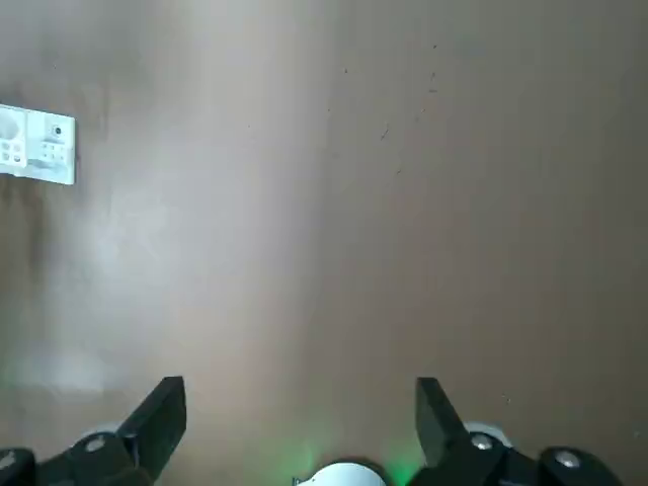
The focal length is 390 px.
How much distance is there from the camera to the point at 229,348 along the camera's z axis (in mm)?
636

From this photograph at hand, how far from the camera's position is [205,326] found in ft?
2.065

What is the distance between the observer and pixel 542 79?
1.701 ft

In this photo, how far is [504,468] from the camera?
3.51 inches

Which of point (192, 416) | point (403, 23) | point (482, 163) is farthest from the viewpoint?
point (192, 416)

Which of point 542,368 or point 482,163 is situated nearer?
point 482,163

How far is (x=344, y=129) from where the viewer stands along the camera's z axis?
0.548 metres

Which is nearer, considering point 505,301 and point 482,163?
point 482,163

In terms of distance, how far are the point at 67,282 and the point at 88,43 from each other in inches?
14.28

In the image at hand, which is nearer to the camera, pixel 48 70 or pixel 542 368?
pixel 48 70

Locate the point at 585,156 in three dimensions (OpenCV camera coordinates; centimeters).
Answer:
(36.0, -12.2, 53.7)

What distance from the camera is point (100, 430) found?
26.97 inches

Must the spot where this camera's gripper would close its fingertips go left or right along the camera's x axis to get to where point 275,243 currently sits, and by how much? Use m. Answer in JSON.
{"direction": "left", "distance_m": 0.066}

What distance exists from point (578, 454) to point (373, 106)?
0.508 meters

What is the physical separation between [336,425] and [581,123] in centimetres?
58.9

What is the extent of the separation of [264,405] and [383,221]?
366 millimetres

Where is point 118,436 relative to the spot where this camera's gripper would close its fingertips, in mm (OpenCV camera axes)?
(-46, -4, -53)

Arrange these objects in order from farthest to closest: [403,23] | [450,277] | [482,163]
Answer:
[450,277]
[482,163]
[403,23]

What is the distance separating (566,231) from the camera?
1.844 feet

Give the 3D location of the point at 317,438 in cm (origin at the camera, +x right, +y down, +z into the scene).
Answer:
(-1.4, 33.1, 66.6)

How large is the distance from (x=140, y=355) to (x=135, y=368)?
0.026 metres

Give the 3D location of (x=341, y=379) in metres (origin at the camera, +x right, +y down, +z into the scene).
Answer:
(0.027, 0.219, 0.637)

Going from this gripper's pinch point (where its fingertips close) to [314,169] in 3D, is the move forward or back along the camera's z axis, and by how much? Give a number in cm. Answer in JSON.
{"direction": "forward", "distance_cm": 40.7}

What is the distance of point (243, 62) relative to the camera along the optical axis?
0.535 metres

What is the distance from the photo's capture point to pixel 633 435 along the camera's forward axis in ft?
2.068

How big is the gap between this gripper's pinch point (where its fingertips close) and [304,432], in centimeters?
57.5

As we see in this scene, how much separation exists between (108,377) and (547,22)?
33.31 inches
